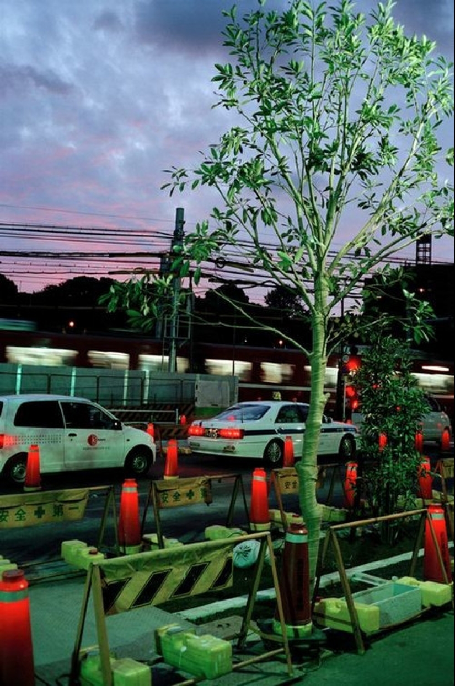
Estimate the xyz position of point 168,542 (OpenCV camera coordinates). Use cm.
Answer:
(-68, 230, 793)

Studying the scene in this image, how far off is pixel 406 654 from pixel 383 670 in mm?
396

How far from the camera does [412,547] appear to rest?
8.68 metres

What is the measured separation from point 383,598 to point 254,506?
338 centimetres

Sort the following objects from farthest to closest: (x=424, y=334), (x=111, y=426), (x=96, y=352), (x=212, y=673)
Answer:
(x=96, y=352) → (x=111, y=426) → (x=424, y=334) → (x=212, y=673)

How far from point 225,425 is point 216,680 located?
11413 mm

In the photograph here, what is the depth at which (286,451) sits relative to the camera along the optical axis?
16.0m

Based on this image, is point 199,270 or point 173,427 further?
point 173,427

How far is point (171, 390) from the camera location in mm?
28531

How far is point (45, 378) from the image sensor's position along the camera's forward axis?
84.5ft

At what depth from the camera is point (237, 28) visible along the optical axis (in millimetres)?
6762

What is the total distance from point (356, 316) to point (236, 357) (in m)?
24.2

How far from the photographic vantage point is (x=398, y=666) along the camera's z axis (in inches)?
192

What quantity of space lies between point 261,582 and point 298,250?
11.5ft

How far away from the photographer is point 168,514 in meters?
10.5

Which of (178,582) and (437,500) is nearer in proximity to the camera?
(178,582)

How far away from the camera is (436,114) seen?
7371 millimetres

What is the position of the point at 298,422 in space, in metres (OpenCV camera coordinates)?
(1.77, 1.98, 17.12)

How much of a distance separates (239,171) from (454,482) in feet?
36.0

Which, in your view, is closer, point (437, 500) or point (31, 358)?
point (437, 500)

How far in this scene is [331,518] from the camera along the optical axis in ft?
32.5

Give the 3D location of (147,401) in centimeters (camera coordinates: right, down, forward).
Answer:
(-325, 240, 2795)

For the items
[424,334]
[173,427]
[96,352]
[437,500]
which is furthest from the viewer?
[96,352]
